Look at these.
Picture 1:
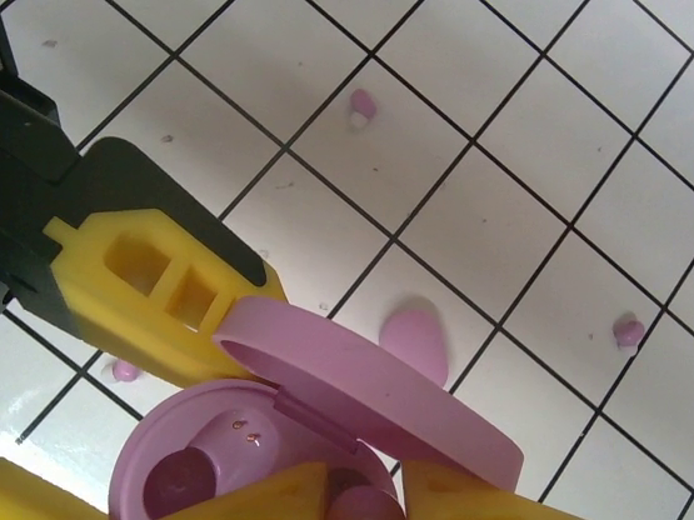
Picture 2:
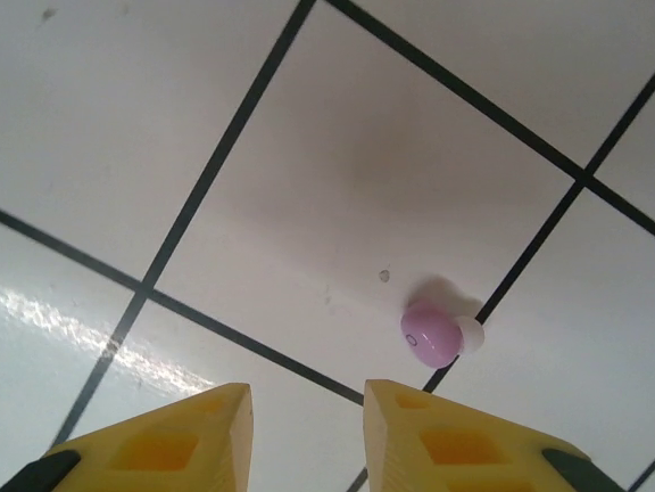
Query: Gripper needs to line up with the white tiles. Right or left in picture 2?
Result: Left
